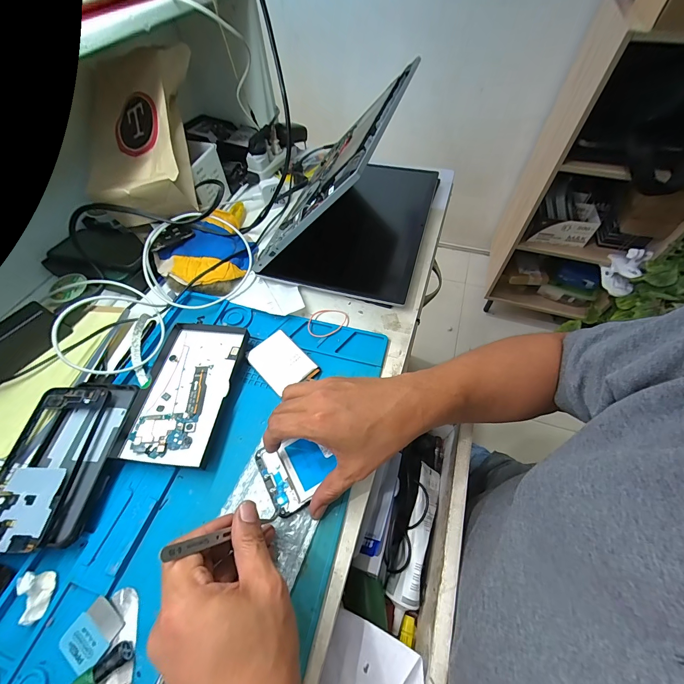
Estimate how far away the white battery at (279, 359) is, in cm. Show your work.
Endpoints: (269, 336), (308, 380)
Physical size ≈ 7.6 cm
Size in pixels = √((308 − 269)² + (380 − 336)²) = 59 px
Focal length ≈ 310 px
Depth = focal length × physical size ÷ size in pixels = 310 × 7.6 ÷ 59 = 39.9 cm
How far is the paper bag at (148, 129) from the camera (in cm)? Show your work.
Endpoints: (141, 47), (149, 214)
Physical size ≈ 26.1 cm
Size in pixels = √((149 − 141)² + (214 − 47)²) = 167 px
Depth = focal length × physical size ÷ size in pixels = 310 × 26.1 ÷ 167 = 48.4 cm
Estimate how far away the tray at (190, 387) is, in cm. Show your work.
Endpoints: (208, 325), (155, 463)
Physical size ≈ 18.1 cm
Size in pixels = √((208 − 155)² + (463 − 325)²) = 148 px
Depth = focal length × physical size ÷ size in pixels = 310 × 18.1 ÷ 148 = 37.9 cm
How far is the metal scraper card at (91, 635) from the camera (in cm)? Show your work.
Endpoints: (114, 607), (67, 662)
Physical size ≈ 6.1 cm
Size in pixels = √((114 − 67)² + (662 − 607)²) = 72 px
Depth = focal length × physical size ÷ size in pixels = 310 × 6.1 ÷ 72 = 26.3 cm
